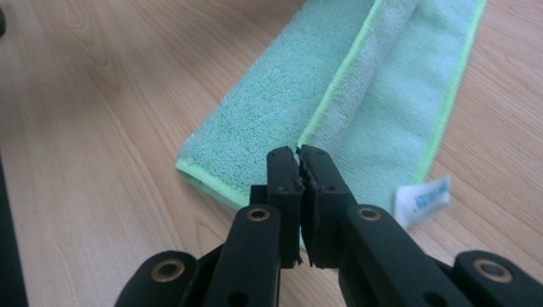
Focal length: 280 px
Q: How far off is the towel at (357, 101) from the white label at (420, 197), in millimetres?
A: approx. 67 millimetres
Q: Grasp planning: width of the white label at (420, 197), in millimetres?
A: approx. 18 millimetres
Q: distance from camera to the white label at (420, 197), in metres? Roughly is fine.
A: approx. 0.15 metres
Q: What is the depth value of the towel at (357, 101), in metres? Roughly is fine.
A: approx. 0.17 metres
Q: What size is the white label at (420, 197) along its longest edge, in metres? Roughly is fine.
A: approx. 0.03 metres
